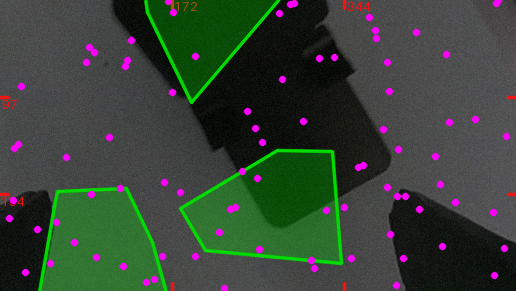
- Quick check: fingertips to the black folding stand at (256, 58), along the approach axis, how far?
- 89mm
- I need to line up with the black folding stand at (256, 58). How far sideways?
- 14mm right
